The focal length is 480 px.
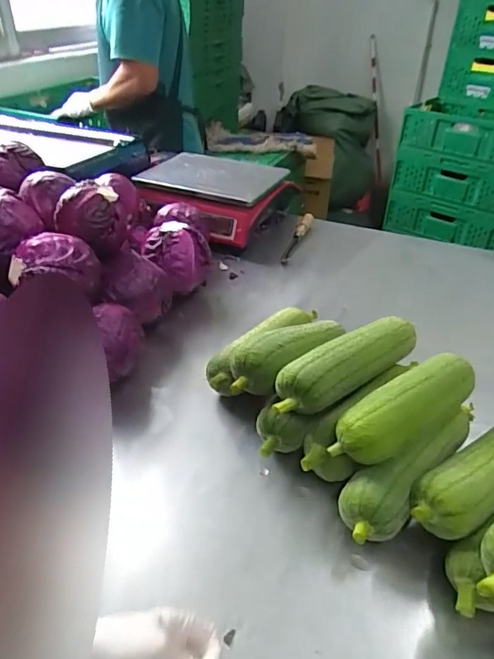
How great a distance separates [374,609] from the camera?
0.431 meters

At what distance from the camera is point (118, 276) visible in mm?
622

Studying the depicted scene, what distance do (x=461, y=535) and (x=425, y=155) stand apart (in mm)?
1476

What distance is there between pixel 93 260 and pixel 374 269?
482mm

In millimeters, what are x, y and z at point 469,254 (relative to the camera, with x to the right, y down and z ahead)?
(398, -134, 863)

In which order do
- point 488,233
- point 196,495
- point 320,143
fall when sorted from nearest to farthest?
point 196,495 → point 488,233 → point 320,143

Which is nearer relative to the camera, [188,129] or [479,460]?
[479,460]

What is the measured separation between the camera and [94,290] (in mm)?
589

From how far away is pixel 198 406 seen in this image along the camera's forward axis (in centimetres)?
62.5

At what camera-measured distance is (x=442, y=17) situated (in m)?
1.223

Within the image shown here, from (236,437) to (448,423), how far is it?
0.241 metres

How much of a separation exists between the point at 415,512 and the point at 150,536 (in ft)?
0.830

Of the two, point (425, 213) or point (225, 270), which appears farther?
point (425, 213)

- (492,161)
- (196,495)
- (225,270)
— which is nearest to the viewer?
(196,495)

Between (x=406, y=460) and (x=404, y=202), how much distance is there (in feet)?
4.951

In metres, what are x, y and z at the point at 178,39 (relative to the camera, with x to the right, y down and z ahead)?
(-0.146, -0.621, 1.032)

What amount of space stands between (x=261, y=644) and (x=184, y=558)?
100mm

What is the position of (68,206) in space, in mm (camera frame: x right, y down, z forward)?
(-235, -162, 634)

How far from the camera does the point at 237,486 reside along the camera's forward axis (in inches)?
20.71

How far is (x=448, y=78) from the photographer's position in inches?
52.87

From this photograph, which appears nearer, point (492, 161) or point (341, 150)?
point (492, 161)

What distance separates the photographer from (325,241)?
3.110ft

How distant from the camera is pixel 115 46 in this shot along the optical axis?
3.423 feet
